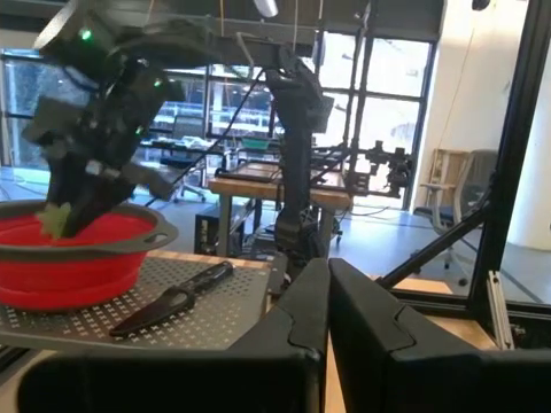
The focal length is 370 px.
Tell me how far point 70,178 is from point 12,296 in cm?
12.6

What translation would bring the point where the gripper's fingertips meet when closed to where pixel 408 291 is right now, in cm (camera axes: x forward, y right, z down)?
(65.0, 26.1, 15.9)

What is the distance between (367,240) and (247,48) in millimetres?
3236

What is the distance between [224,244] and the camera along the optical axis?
2062mm

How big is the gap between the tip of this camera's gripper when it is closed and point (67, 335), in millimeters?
320

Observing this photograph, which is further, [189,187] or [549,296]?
[189,187]

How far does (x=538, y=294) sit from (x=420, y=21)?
2.75m

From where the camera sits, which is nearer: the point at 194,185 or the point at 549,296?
the point at 549,296

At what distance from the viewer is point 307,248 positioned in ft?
2.30

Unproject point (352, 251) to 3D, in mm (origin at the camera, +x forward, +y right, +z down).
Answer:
(3242, 687, 400)

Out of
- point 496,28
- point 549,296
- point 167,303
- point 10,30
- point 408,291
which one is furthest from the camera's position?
point 10,30

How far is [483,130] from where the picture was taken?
3606mm

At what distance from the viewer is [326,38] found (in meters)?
3.61

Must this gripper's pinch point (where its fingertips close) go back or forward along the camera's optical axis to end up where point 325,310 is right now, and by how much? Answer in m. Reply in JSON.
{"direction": "back", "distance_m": 0.037}

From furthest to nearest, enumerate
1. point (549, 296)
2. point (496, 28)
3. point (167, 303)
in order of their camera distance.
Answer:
point (496, 28), point (549, 296), point (167, 303)

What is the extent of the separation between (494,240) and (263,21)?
3.59 metres

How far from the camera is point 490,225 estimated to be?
662 millimetres

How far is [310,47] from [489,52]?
5.790ft

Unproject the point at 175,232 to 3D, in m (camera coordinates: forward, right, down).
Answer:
(0.405, -0.107, 0.028)

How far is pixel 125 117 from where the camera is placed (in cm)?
41.0

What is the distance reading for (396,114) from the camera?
3.79m

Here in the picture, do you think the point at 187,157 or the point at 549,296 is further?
the point at 187,157

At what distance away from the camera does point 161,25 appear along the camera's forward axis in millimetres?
437

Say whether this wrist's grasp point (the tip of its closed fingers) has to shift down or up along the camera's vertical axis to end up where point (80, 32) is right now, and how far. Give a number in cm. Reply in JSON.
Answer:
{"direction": "up", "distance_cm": 19.0}

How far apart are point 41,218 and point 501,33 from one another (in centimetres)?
428.3

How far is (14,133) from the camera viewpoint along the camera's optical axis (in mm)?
4072

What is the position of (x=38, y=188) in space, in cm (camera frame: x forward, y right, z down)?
(376.2, -231.2, -17.3)
